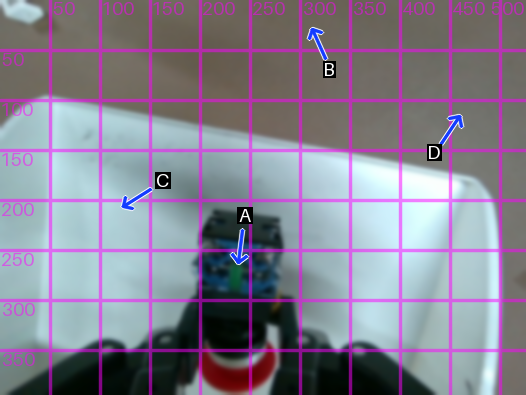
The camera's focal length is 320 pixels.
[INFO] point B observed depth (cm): 29.8
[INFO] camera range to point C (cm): 22.7
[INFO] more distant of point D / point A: point D
